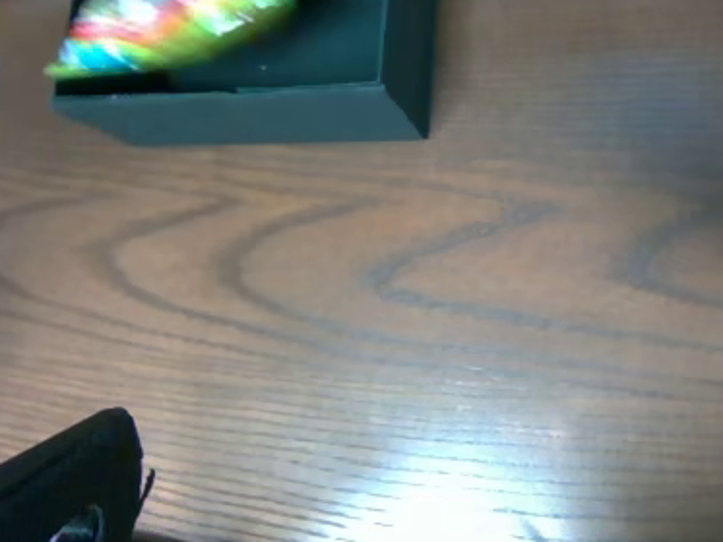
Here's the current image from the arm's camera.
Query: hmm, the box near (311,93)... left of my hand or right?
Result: left
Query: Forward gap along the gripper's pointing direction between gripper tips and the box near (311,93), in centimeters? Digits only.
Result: 24.0
